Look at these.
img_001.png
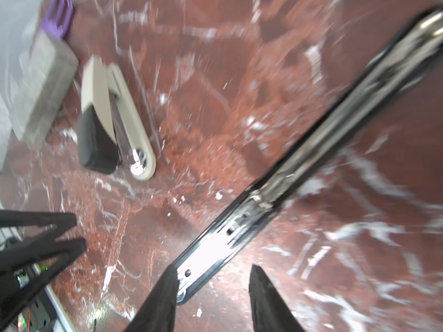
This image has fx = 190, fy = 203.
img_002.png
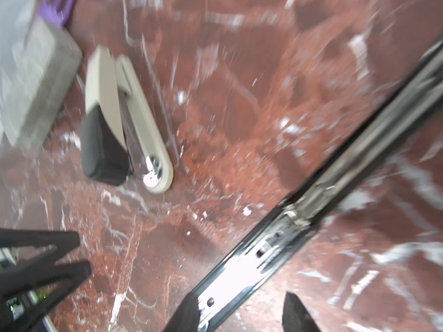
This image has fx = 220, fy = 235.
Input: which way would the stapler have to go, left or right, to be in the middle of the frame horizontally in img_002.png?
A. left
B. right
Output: B.
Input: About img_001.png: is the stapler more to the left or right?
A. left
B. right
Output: A.
